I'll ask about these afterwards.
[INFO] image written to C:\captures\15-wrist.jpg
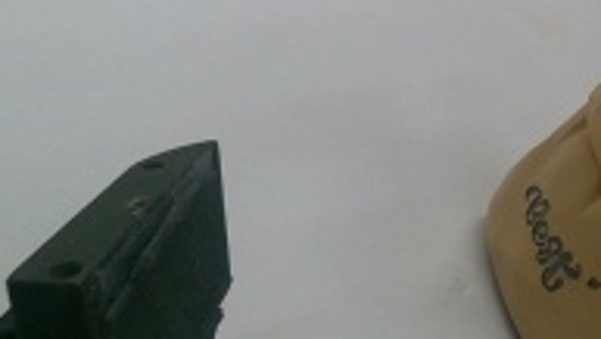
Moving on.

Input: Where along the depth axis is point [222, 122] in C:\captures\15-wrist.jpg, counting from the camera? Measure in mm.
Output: Around 222 mm
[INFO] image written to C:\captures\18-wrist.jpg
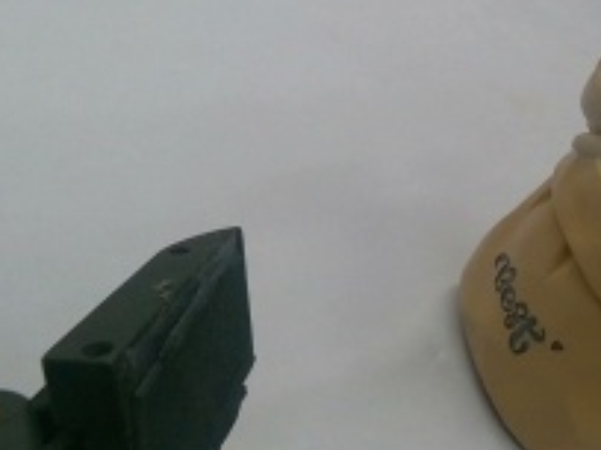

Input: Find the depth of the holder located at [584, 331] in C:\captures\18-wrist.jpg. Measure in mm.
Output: Around 150 mm
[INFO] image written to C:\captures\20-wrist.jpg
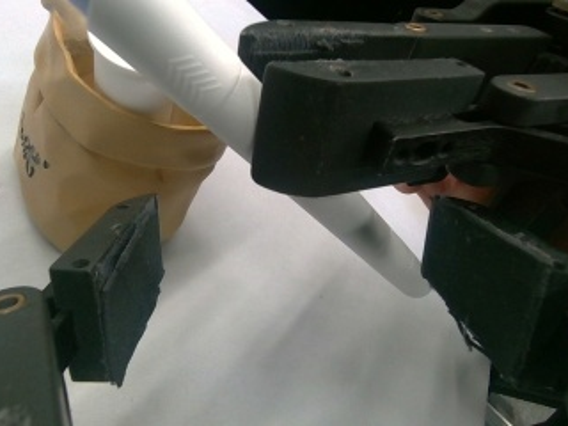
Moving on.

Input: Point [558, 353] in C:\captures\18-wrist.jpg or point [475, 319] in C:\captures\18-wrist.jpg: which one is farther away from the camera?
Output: Point [475, 319] in C:\captures\18-wrist.jpg
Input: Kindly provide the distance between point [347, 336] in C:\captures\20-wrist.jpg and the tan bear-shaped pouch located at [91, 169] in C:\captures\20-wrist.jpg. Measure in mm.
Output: Around 152 mm
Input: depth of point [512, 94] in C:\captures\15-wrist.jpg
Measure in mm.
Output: Around 284 mm
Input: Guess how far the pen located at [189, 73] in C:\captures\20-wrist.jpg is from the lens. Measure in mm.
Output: Around 64 mm
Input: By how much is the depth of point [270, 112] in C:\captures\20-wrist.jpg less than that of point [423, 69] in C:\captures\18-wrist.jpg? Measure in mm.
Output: 273 mm
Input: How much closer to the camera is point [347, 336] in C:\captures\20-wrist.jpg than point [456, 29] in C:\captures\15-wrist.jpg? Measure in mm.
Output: 98 mm
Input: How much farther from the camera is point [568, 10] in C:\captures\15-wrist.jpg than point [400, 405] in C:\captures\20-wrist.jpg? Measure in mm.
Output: 161 mm
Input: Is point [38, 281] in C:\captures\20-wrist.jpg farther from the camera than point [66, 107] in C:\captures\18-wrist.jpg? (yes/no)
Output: No
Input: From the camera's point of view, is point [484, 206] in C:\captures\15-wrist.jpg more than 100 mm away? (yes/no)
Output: Yes
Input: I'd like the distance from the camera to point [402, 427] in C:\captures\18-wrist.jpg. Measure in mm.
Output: Around 176 mm
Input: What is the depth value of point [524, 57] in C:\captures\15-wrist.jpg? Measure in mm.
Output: Around 309 mm
